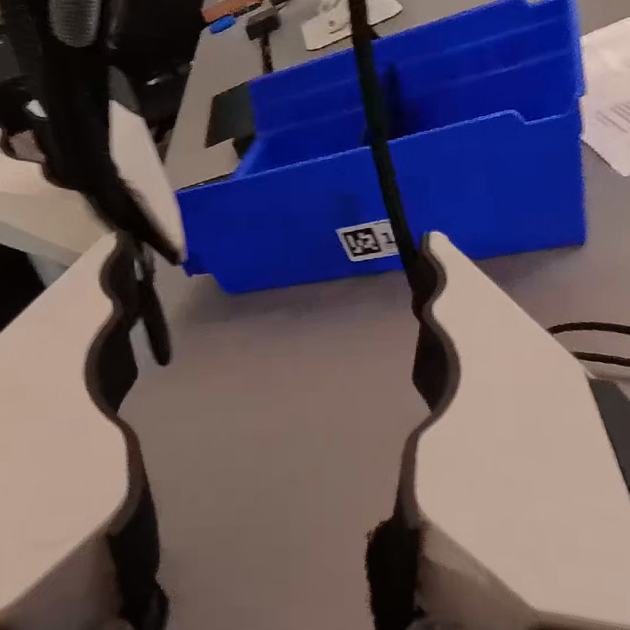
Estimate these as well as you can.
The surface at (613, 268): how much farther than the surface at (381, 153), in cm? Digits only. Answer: 22.2
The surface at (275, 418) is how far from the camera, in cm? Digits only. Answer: 37.9
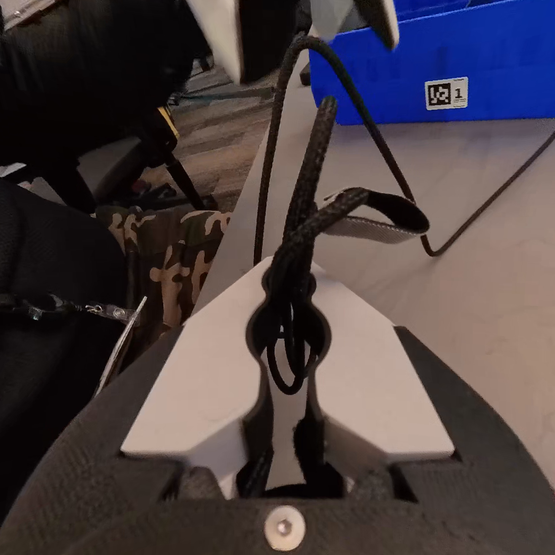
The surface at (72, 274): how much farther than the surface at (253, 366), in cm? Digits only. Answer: 20.6
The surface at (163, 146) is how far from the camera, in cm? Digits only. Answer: 77.0
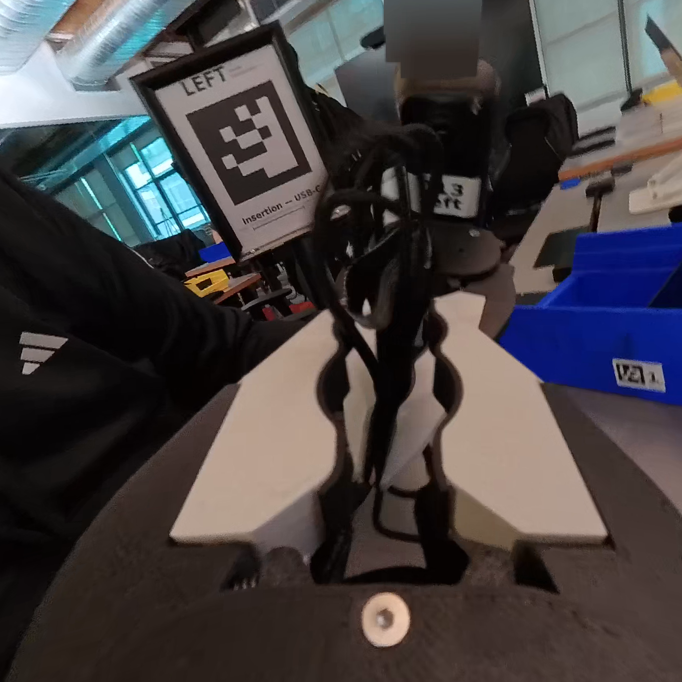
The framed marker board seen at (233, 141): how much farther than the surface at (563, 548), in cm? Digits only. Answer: 65.0
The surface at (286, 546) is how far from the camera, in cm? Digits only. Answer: 6.2
